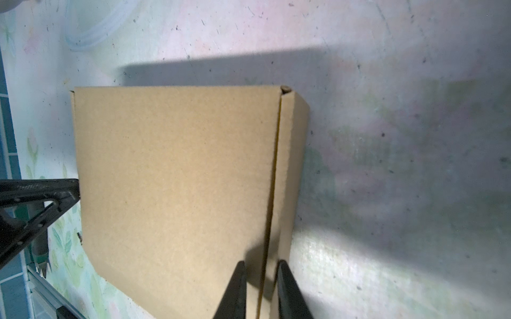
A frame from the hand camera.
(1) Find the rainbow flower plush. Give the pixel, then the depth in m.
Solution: not found
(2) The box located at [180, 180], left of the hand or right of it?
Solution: left
